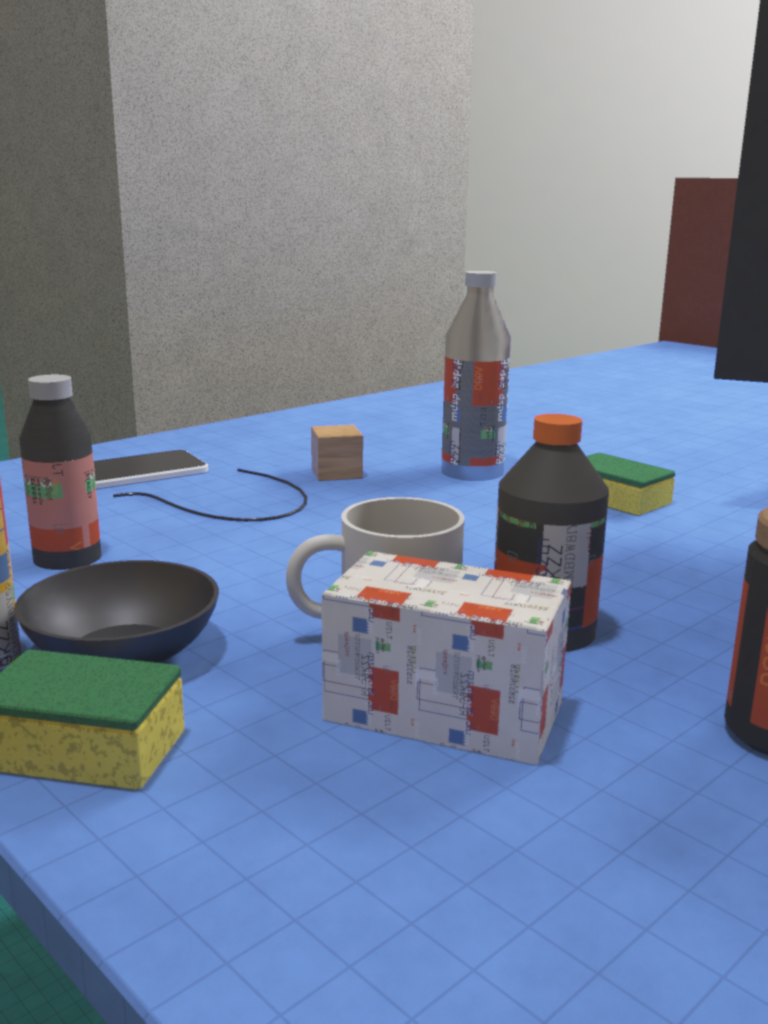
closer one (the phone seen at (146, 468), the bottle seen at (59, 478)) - The bottle.
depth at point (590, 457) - 37 inches.
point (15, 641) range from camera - 23 inches.
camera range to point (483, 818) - 18 inches.
